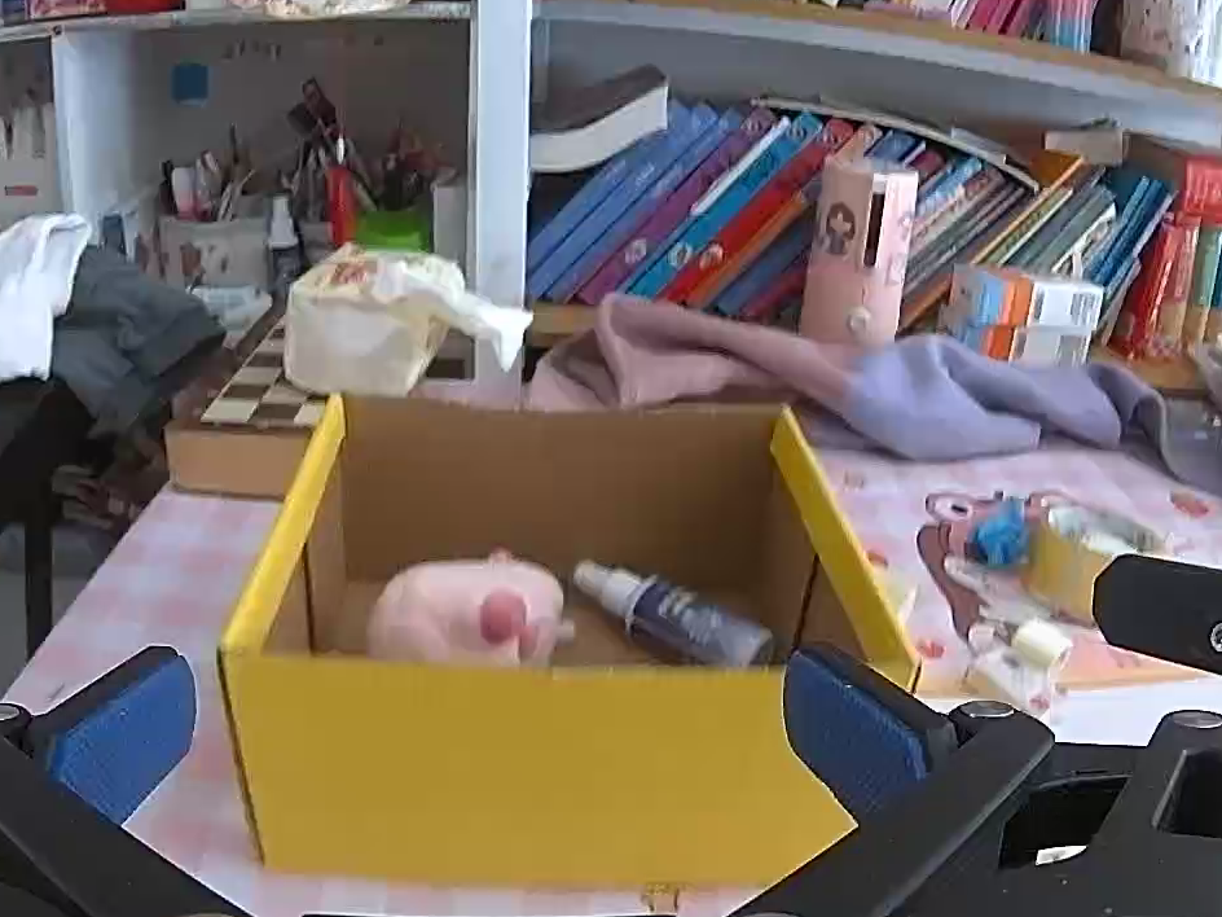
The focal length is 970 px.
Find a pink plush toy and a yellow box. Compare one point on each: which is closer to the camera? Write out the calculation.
Pink plush toy: pixel (443, 611), depth: about 40.5 cm
Yellow box: pixel (609, 763), depth: about 32.0 cm
Comparison: 32.0 < 40.5
Closer: yellow box
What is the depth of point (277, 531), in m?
0.376
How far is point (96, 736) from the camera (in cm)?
10.7
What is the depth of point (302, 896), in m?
0.347
